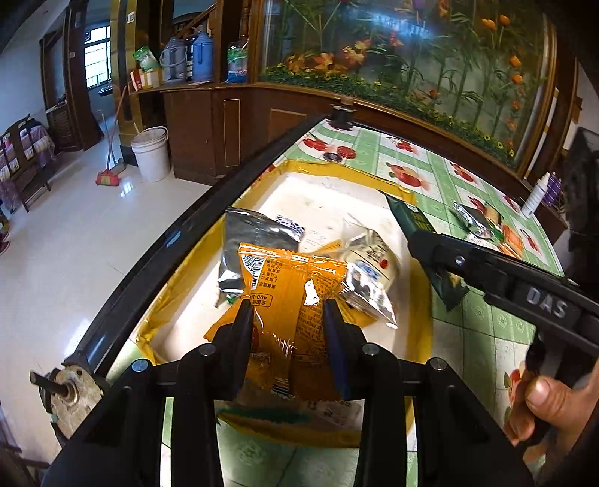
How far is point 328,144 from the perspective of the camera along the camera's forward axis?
445 mm

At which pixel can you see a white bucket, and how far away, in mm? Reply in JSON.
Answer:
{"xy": [152, 153], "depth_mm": 1413}

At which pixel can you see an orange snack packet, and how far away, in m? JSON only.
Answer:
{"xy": [290, 288], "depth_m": 0.113}

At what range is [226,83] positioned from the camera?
3.673 ft

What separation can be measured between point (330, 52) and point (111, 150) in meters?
1.941

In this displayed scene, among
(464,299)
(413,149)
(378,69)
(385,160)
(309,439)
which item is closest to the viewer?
(309,439)

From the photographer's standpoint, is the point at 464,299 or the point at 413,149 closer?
the point at 464,299

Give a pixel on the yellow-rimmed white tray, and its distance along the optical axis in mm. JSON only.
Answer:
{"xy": [326, 198], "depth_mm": 304}

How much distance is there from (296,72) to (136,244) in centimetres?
137.2

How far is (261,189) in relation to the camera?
0.268m

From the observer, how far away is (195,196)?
58.79 inches

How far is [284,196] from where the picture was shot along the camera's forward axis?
0.297m

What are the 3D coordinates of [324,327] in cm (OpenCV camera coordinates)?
(1.7, 3.9, 10.5)

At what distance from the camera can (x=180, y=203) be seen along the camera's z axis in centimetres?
143.2

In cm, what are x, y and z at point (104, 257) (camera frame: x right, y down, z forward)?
(-110.6, 7.2, 106.5)

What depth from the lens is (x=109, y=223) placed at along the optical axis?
4.105ft

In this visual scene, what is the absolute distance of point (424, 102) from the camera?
0.934 meters

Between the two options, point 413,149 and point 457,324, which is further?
point 413,149

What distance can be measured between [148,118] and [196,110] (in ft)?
2.223

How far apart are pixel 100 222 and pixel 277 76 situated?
152.8 centimetres
